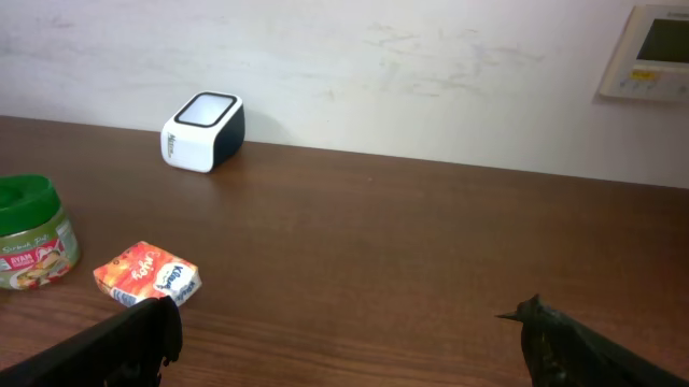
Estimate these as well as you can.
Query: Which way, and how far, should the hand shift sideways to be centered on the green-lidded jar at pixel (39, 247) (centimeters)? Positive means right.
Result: -25.9
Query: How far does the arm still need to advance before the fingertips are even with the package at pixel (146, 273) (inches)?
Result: 6.6
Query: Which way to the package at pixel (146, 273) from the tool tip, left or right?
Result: left
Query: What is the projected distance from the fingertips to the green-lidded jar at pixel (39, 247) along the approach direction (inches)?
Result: 6.9
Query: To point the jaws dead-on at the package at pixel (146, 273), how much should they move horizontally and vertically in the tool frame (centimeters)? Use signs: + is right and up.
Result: [-16.8, -11.6]
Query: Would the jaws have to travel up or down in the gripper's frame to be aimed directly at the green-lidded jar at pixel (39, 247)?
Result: down
